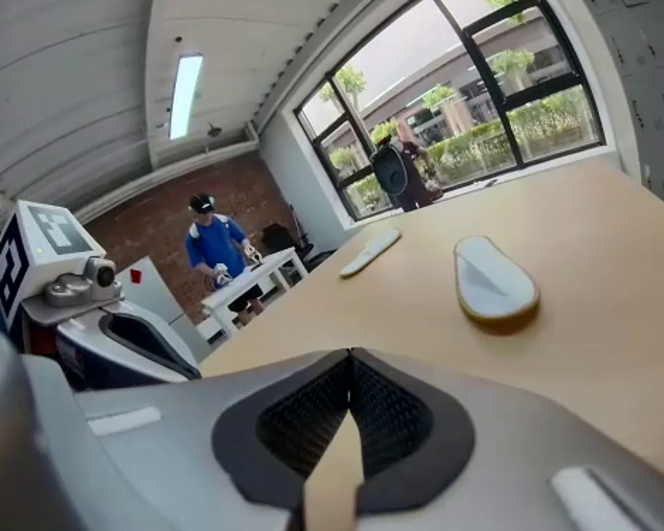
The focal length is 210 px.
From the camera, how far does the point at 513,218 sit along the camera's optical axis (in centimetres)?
35.5

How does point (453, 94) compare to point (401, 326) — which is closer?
point (401, 326)

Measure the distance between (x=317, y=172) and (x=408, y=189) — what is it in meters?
1.752

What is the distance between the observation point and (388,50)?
5.429ft

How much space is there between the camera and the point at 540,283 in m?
0.200

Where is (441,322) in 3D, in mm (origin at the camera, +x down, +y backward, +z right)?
(79, -263, 145)

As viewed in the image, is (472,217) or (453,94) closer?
(472,217)

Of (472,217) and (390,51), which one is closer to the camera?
(472,217)

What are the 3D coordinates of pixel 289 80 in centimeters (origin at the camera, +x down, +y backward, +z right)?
(-242.4, -221.8, -62.5)

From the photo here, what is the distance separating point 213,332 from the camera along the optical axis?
3.028 m

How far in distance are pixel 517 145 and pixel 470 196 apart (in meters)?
1.746

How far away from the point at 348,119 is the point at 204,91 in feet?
6.022

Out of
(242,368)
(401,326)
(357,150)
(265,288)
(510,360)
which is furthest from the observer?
(265,288)

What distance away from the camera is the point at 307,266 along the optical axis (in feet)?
11.922

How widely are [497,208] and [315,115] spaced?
3.269m

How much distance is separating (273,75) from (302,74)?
0.397 meters

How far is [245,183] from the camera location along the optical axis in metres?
3.483

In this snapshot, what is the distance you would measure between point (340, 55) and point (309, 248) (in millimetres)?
2753

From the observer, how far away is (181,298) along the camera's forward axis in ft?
9.277

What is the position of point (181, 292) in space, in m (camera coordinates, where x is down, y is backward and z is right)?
(0.422, -2.829, -2.190)

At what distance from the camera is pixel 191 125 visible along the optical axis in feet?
7.536

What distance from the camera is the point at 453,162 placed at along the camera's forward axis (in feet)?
6.693

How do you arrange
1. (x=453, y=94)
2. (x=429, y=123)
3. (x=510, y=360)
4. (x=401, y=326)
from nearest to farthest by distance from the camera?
(x=510, y=360) → (x=401, y=326) → (x=453, y=94) → (x=429, y=123)
